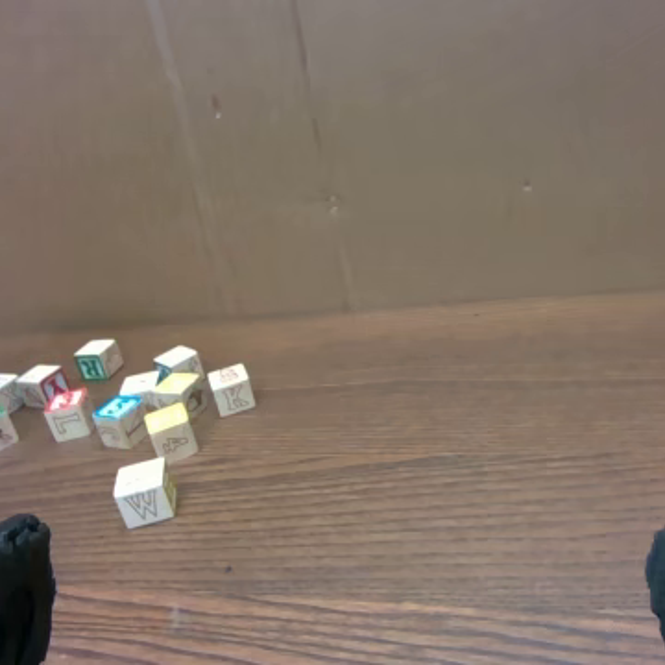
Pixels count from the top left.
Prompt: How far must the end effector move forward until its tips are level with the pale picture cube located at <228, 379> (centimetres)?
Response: Approx. 36 cm

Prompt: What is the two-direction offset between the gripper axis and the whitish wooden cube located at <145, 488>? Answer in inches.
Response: Left: 6 in, down: 7 in

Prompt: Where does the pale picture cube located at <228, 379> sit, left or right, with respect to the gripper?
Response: Left

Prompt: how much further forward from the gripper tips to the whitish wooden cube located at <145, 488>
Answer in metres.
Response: Approx. 0.23 m

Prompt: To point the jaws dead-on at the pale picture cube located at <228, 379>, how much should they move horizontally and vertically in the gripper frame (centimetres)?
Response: Left: 11 cm, down: 17 cm

